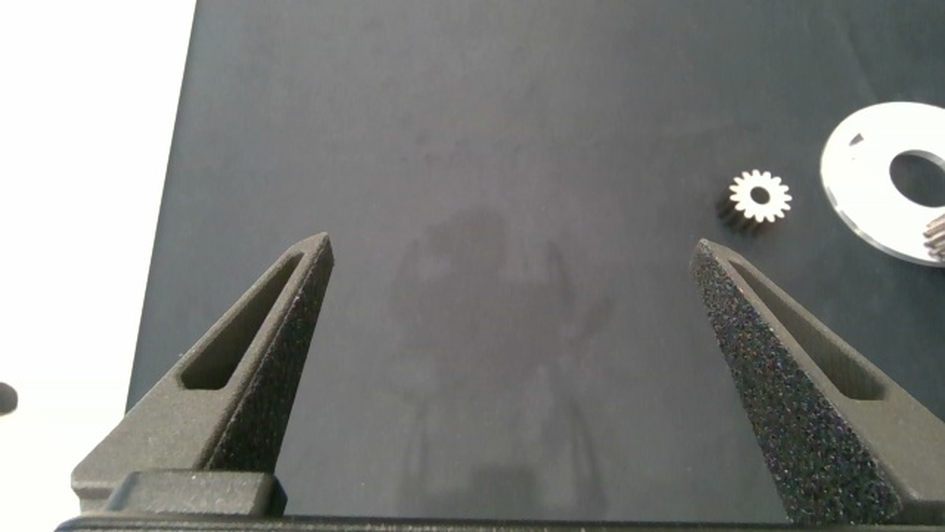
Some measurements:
(1) How broad is the gear located at 756,204?
A: 4.0 centimeters
B: 1.7 centimeters
C: 2.7 centimeters
Solution: A
